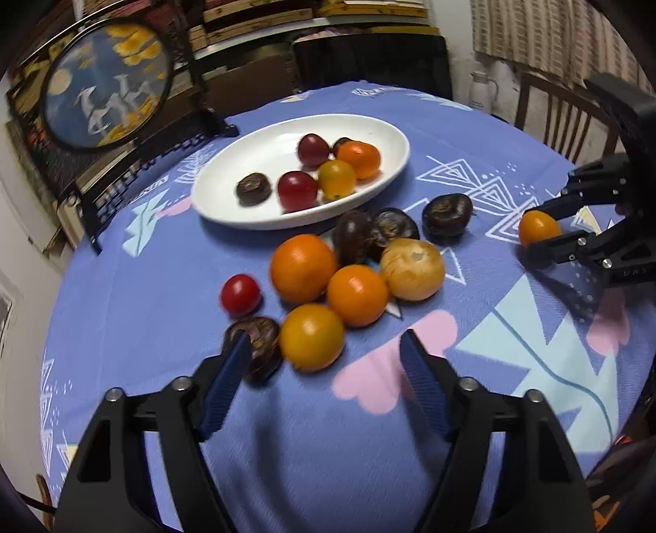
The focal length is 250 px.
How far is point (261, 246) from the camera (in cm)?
22.2
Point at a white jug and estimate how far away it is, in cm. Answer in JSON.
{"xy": [484, 88], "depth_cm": 88.5}
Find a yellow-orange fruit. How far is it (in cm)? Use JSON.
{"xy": [311, 335], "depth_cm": 12.6}
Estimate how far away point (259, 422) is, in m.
0.127
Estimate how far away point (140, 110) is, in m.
0.324
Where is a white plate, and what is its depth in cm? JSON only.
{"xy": [262, 151], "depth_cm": 33.4}
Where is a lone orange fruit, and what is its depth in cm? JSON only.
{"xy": [537, 228], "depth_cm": 13.5}
